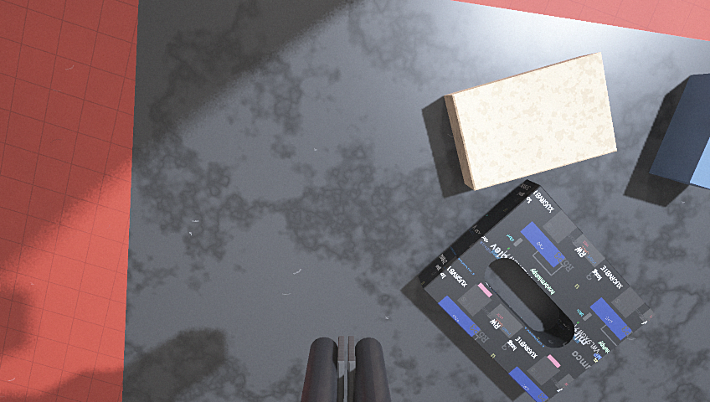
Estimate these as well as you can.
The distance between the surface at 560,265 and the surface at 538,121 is 0.083 m.
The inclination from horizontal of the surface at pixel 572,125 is 0 degrees.
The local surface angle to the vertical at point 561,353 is 90 degrees.
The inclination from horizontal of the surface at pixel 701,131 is 90 degrees.
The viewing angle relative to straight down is 12 degrees.
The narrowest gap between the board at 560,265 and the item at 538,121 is 0.008 m.
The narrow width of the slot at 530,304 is 0.021 m.
